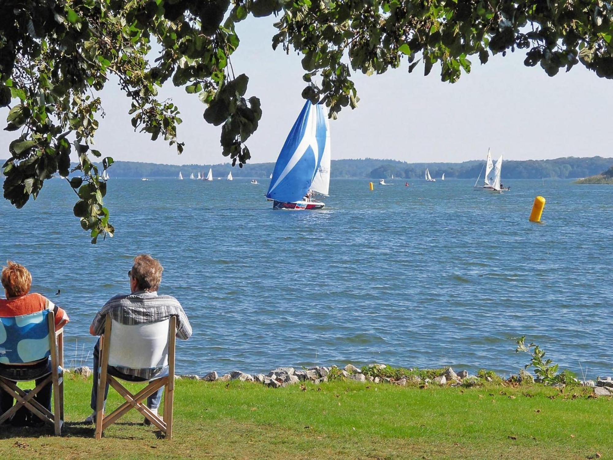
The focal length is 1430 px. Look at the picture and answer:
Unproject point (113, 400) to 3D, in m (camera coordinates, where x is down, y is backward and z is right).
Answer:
(1.66, -13.91, -1.88)

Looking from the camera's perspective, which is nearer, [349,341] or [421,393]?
[421,393]

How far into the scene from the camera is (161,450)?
9.41 m

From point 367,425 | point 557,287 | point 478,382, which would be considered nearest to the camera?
point 367,425

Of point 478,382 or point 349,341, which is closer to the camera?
point 478,382

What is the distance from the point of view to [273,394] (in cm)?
1507

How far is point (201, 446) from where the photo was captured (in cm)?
973

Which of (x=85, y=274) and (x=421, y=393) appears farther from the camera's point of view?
(x=85, y=274)

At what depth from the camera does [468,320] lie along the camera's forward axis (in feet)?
120

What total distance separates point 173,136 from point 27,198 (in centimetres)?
489

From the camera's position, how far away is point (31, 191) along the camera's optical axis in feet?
20.5

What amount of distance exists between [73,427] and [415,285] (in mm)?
38602

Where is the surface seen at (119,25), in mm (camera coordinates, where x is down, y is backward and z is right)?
(-1395, -9734, -1274)

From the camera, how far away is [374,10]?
790 centimetres

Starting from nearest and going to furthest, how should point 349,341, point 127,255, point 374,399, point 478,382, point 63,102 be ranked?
point 63,102
point 374,399
point 478,382
point 349,341
point 127,255

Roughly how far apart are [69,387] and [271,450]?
5.97 m

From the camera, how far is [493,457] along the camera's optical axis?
9984 mm

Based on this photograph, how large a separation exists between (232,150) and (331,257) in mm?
59221

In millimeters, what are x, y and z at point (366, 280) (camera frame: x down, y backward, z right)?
(1774, -50531, 2121)

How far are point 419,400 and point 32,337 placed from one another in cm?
593

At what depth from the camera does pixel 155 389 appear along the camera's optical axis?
9.69m

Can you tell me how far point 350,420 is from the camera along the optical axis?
12.0 m

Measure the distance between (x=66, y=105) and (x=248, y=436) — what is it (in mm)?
2893
